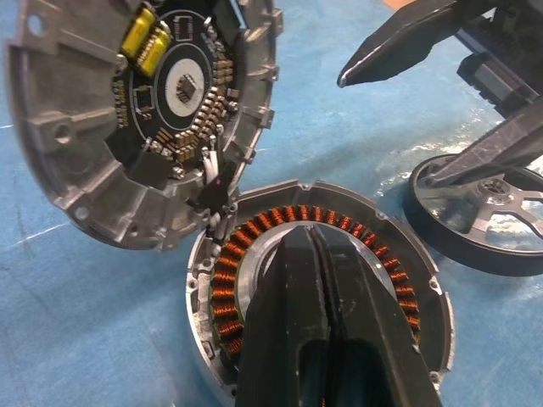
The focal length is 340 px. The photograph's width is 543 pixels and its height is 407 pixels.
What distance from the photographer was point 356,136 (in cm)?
22.5

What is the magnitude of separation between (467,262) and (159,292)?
14.1 centimetres

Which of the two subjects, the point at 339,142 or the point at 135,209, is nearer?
the point at 135,209

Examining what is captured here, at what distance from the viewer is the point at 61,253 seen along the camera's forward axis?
0.441ft

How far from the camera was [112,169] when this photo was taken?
74 mm

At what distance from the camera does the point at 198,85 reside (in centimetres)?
9.7

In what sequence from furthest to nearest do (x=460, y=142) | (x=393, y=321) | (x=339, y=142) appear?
(x=460, y=142), (x=339, y=142), (x=393, y=321)

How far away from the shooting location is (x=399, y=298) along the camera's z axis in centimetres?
12.6

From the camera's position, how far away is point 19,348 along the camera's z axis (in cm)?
11.2

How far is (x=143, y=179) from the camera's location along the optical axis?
0.288 feet

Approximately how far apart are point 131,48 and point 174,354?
0.102 meters

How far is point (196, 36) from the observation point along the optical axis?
0.089 metres

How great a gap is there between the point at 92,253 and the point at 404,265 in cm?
12.8

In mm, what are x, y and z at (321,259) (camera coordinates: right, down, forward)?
(12, 12, 75)

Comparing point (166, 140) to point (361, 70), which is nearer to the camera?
point (166, 140)

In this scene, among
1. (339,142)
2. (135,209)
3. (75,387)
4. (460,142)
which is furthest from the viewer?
(460,142)

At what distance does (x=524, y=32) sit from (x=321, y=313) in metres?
0.148

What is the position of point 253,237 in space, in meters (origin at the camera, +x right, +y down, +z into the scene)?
(-0.006, 0.012, 0.129)

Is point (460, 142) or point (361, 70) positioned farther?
point (460, 142)

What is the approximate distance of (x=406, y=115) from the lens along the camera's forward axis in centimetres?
25.5

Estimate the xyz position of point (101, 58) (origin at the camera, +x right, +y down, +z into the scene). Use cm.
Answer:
(-3.2, -2.8, 6.3)

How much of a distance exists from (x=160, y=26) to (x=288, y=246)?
0.199ft

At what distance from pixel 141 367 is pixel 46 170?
85mm
